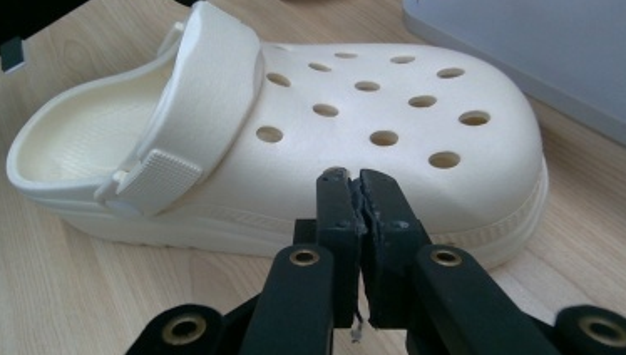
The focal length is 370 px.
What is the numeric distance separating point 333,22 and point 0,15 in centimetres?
35.0

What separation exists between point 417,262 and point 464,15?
0.21 metres

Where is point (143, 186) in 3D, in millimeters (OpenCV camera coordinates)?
(-56, 3, 121)

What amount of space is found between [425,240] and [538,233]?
115 mm

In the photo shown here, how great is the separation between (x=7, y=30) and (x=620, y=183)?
520 mm

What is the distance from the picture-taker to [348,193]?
0.09m

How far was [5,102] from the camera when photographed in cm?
31.4

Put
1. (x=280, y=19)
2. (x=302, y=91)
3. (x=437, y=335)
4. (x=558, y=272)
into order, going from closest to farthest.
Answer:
1. (x=437, y=335)
2. (x=302, y=91)
3. (x=558, y=272)
4. (x=280, y=19)

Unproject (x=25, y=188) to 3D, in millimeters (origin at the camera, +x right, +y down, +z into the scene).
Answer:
(-137, 5, 177)

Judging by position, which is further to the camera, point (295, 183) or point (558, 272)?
point (558, 272)

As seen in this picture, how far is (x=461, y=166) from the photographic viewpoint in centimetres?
9.7

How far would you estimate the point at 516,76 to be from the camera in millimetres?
198

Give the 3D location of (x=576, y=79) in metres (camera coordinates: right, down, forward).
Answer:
(0.137, -0.051, 0.184)

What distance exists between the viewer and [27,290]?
0.698 feet

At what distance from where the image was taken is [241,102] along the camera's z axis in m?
0.10

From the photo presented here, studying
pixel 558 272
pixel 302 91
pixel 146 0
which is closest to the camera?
pixel 302 91

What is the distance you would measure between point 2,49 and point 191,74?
38.7 cm

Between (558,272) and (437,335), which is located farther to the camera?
(558,272)

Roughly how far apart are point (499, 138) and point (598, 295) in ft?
0.32

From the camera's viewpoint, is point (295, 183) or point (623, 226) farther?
point (623, 226)

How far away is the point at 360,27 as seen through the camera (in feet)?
0.84

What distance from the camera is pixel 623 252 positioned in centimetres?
14.9

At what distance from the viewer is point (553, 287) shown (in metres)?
0.15
